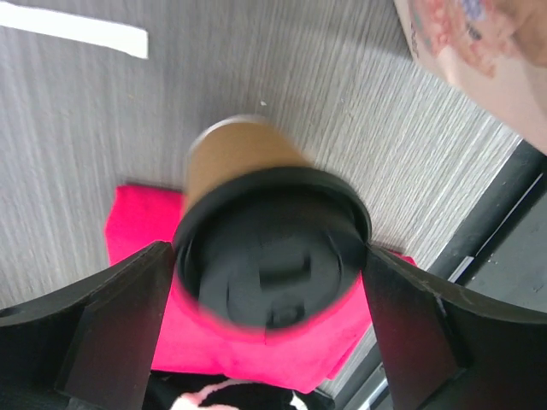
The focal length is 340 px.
Question: Going by depth from the camera, is the point at <306, 166> the nearer one relative to the point at <187, 353>? Yes or no?
Answer: yes

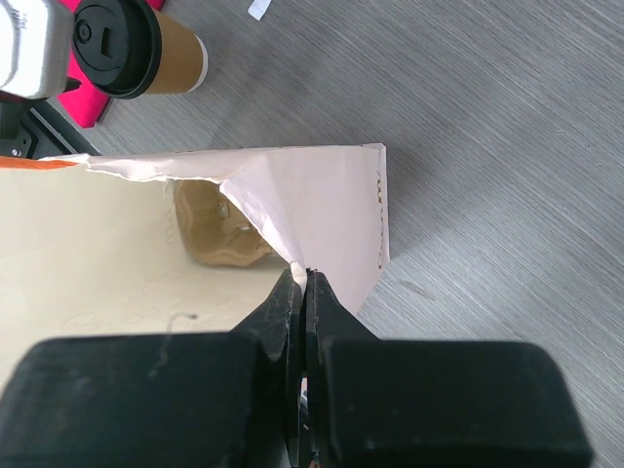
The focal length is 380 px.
Question: Going by depth from the camera, is the point at <448, 248> the nearer one relative to the point at <479, 23>? Yes or no?
Answer: no

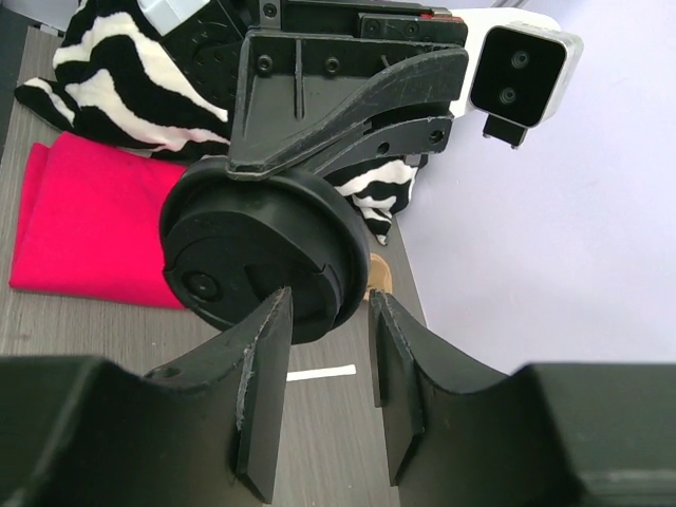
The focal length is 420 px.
Question: Going by depth from the camera, is the point at <306, 306> the nearer one relative to the point at <190, 45>? Yes or no?
Answer: yes

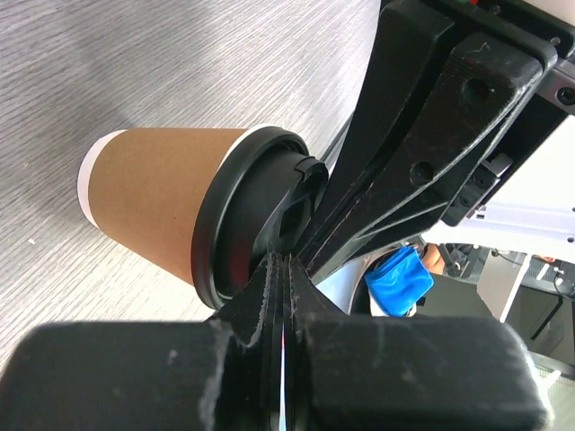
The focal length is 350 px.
Question: Going by depth from the camera, is the point at <67, 221> the nearer one relative to the point at <499, 61>? Yes or no?
Answer: no

